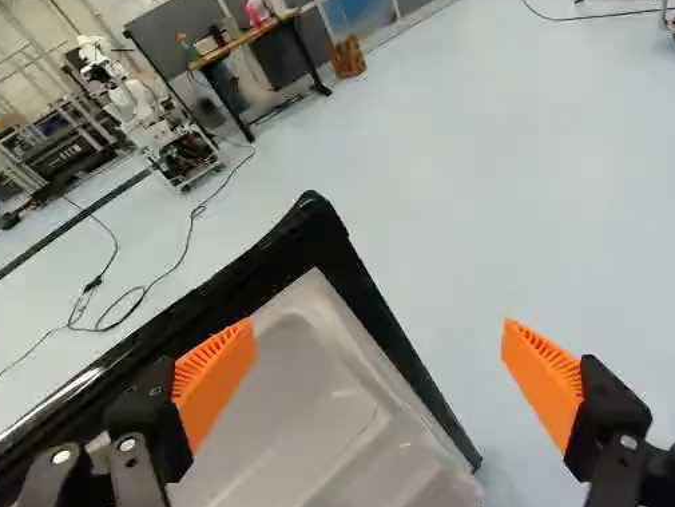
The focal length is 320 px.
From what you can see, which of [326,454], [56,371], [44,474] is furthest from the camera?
[56,371]

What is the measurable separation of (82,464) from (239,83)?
3.856 m

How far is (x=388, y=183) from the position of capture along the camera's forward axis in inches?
69.70

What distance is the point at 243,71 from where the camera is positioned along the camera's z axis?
11.058 ft

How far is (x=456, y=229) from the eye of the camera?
1.315 metres

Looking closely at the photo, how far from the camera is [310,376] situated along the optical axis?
266mm

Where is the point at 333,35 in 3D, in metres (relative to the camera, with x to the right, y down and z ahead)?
(-0.033, -2.334, 3.460)

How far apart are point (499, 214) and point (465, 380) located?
72.2cm

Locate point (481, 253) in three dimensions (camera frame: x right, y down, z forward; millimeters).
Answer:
(557, 1, 1171)

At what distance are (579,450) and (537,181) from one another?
4.858 feet

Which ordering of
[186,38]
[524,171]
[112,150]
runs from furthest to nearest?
[112,150] → [186,38] → [524,171]

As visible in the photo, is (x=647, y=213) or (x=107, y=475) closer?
(x=107, y=475)

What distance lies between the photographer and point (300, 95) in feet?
11.887

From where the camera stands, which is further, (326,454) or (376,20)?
(376,20)

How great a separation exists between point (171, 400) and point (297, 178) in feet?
7.361

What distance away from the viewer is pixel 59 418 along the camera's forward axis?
205mm

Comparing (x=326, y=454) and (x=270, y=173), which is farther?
(x=270, y=173)

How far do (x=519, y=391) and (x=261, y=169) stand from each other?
2.400 metres

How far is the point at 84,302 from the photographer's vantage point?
92.55 inches

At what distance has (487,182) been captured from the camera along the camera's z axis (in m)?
1.426

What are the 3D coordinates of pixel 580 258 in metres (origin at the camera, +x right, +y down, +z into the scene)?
(0.815, 0.018, 0.970)

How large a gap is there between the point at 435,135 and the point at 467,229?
2.889ft

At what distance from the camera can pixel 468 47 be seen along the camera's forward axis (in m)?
2.635
